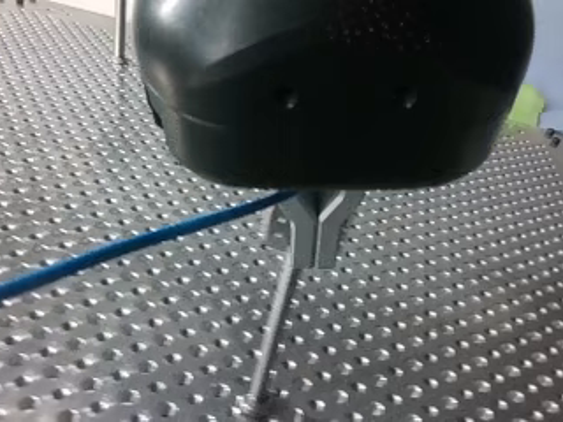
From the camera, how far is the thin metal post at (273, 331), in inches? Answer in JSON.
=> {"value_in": 9.4}
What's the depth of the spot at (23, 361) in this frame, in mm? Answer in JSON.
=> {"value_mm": 266}
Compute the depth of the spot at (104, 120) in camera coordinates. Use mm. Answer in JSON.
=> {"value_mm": 501}
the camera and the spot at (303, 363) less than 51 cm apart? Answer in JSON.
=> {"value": true}
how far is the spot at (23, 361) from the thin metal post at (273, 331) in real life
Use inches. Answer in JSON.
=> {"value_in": 5.2}
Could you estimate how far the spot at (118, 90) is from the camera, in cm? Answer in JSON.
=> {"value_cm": 56.4}
